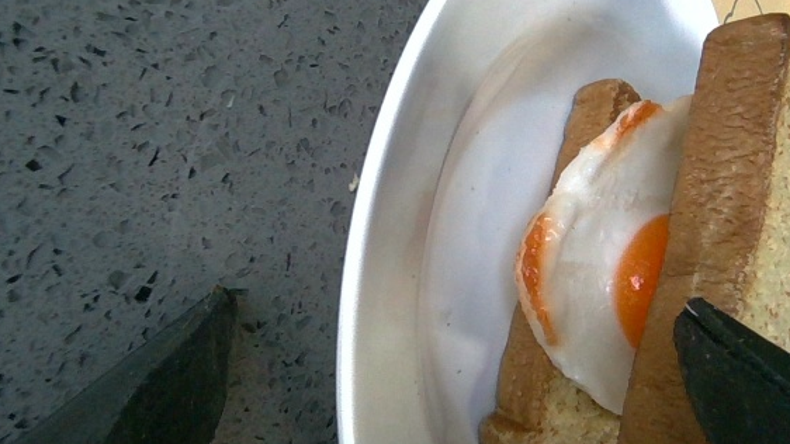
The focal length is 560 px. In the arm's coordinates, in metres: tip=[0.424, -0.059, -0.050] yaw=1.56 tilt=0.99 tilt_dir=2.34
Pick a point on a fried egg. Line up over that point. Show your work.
Fried egg: pixel (586, 276)
Going straight down, the gripper lands at: (415, 311)
Gap right in the image ~ 0.053 m
Gap up in the image ~ 0.007 m
Image right, in the arm's axes = (cos(yaw), sin(yaw)) = (cos(1.56), sin(1.56)) = (0.011, 1.000)
Image up, in the arm's axes = (-sin(yaw), cos(yaw)) = (-1.000, 0.011)
Move = gap right * image right + gap up * image up = 0.053 * (0.011, 1.000) + 0.007 * (-1.000, 0.011) = (-0.006, 0.053) m
New position = tip + move = (0.424, -0.059) + (-0.006, 0.053) = (0.418, -0.006) m
Length of the move = sqrt((-0.006)**2 + 0.053**2) = 0.053 m
Already lined up (within 0.02 m)? 0.053 >= 0.02, so no
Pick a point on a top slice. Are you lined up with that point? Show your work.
Top slice: pixel (756, 218)
Going straight down, the gripper lands at: (415, 311)
Gap right in the image ~ 0.052 m
Gap up in the image ~ 0.020 m
Image right, in the arm's axes = (cos(yaw), sin(yaw)) = (cos(1.56), sin(1.56)) = (0.011, 1.000)
Image up, in the arm's axes = (-sin(yaw), cos(yaw)) = (-1.000, 0.011)
Move = gap right * image right + gap up * image up = 0.052 * (0.011, 1.000) + 0.020 * (-1.000, 0.011) = (-0.019, 0.052) m
New position = tip + move = (0.424, -0.059) + (-0.019, 0.052) = (0.405, -0.007) m
Length of the move = sqrt((-0.019)**2 + 0.052**2) = 0.055 m
Lined up (within 0.02 m)? 0.055 >= 0.02, so no
